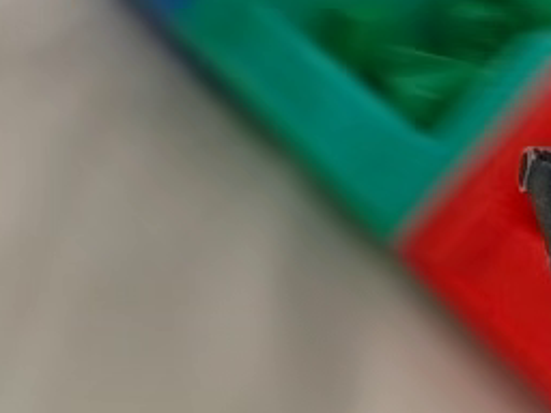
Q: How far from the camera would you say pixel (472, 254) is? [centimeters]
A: 22.0 cm.
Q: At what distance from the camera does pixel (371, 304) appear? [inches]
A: Looks like 9.9 in.
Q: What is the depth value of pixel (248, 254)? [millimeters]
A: Somewhere near 259 mm.
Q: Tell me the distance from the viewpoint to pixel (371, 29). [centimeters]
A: The depth is 31.4 cm.
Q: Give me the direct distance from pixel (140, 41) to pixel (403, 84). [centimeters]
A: It's about 12.1 cm.
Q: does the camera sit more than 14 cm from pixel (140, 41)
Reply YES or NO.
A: YES
